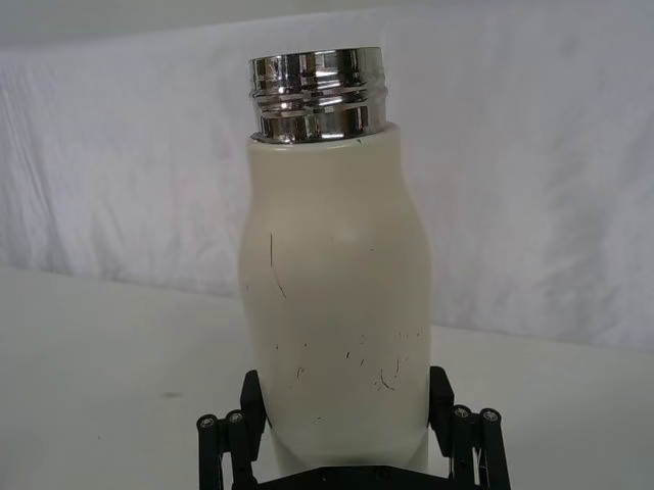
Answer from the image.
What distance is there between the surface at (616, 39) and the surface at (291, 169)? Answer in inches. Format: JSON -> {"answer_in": 14.8}
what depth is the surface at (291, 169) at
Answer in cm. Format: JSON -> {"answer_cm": 11.6}
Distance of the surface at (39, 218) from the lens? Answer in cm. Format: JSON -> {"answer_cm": 64.5}
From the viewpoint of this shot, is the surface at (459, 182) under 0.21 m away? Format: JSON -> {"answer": false}
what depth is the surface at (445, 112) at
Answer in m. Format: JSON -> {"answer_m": 0.401}
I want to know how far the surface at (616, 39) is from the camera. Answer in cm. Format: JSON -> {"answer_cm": 34.1}
